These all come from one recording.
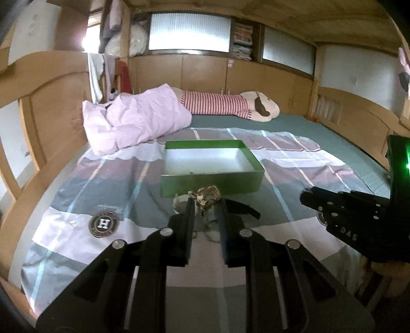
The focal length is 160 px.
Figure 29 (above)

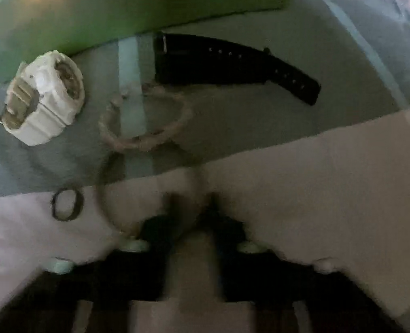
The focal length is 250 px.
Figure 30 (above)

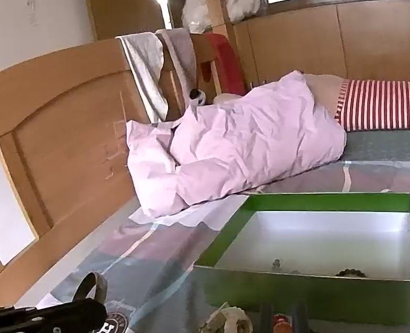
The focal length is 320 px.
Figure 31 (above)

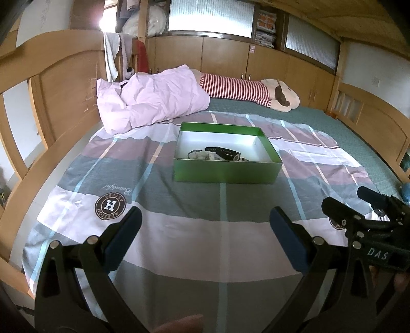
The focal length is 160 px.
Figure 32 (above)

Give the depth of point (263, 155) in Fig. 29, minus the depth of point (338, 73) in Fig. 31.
-55.8 centimeters.
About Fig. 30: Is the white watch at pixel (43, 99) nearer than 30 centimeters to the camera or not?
Yes.
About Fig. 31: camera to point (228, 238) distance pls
48.2 centimeters.
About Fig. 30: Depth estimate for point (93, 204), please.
12.1 centimeters.
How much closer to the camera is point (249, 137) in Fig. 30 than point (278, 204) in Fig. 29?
25.3 centimeters.
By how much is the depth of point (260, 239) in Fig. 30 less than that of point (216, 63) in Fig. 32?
96.8 centimeters.
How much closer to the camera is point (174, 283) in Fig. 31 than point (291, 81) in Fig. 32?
66.3 centimeters.
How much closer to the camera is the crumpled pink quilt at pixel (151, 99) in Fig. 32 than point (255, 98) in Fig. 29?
49.9 centimeters.
